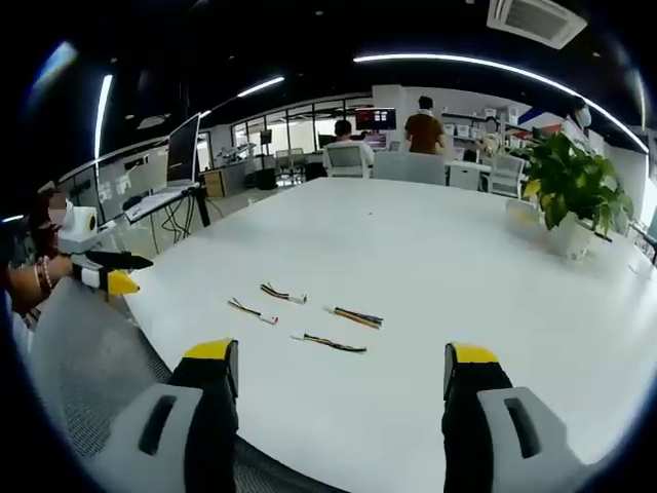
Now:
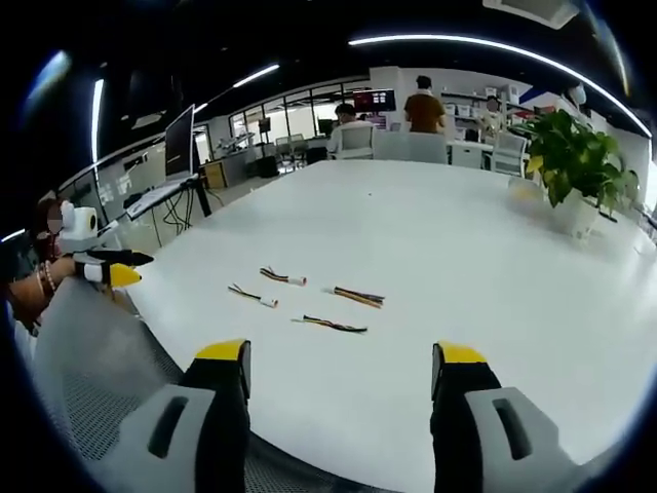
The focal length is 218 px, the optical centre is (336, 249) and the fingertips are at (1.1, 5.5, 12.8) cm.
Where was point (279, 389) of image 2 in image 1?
[278, 404]
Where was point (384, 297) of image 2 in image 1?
[382, 318]
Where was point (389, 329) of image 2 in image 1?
[388, 349]
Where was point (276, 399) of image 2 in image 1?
[275, 413]
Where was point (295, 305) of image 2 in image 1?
[295, 323]
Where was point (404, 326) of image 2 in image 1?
[402, 346]
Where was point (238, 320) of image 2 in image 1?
[236, 333]
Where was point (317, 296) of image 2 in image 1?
[317, 315]
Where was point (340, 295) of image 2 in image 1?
[339, 315]
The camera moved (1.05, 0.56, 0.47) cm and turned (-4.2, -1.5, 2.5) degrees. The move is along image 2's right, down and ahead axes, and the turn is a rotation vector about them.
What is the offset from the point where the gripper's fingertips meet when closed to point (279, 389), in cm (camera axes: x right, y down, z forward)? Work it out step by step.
In image 1: (278, 404)
Lens distortion: large, but it mostly cancels out here
With the camera's turn undone = (278, 404) rotated by (4.2, 1.5, -2.5) degrees = (293, 382)
Parallax in x = 293 - 279 = 14 px
Pixels from centre = 293 - 336 = -43 px
Depth = (focal length * move right - pixels from centre * move ahead) / parallax = (218 * 1.05 - (-43) * 0.47) / 14 = (228.9 - (-20.21)) / 14 = 249.11 / 14 = 17.8 cm
Right of the camera: about -5.6 cm
Down from the camera: about 13.9 cm
From the fingertips = (right, down, depth) - fingertips = (-5.6, 13.9, 17.8) - (1.1, 5.5, 12.8) = (-6.7, 8.4, 5.0) cm
Between the fingers? no
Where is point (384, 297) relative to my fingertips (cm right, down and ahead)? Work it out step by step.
In image 1: (382, 318)
Lens distortion: small
With the camera's turn undone = (382, 318) rotated by (4.2, 1.5, -2.5) degrees = (390, 299)
Parallax in x = 390 - 384 = 6 px, too small to triangulate
Depth by eye: about 27.4 cm
Right of the camera: about 6.2 cm
Down from the camera: about 6.2 cm
From the fingertips = (right, down, depth) - fingertips = (6.2, 6.2, 27.4) - (1.1, 5.5, 12.8) = (5.1, 0.7, 14.6) cm
Between the fingers? no
